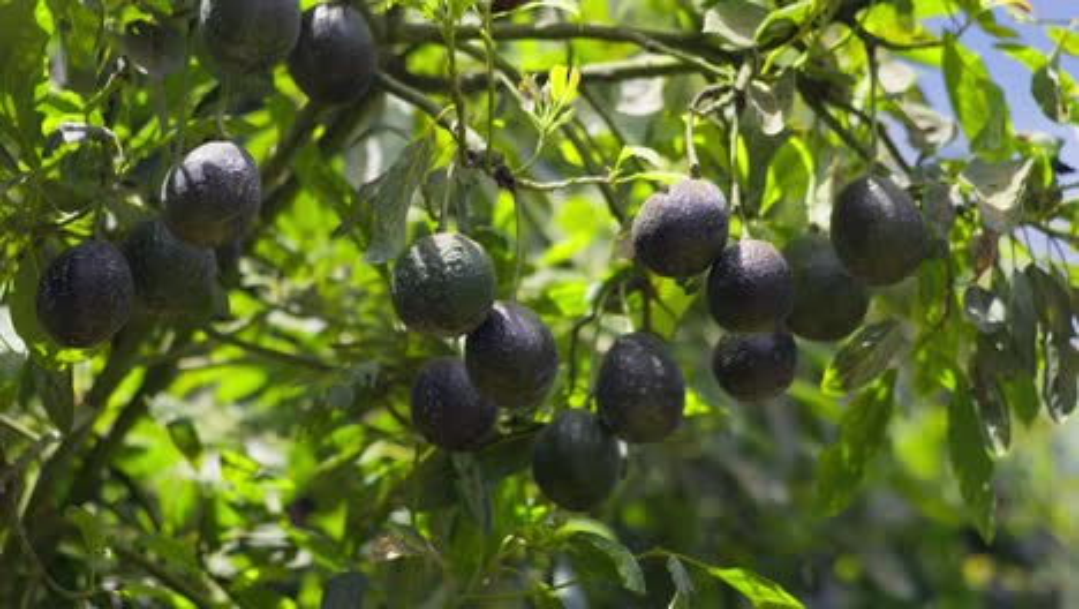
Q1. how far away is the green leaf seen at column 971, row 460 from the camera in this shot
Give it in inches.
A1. 105.3

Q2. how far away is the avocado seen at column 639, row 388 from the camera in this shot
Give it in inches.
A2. 92.0

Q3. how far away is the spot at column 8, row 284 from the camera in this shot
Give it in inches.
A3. 92.5

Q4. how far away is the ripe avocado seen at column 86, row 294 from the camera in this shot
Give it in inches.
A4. 85.4

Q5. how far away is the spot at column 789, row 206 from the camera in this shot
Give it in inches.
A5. 108.8

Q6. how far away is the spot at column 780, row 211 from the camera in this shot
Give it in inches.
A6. 108.5

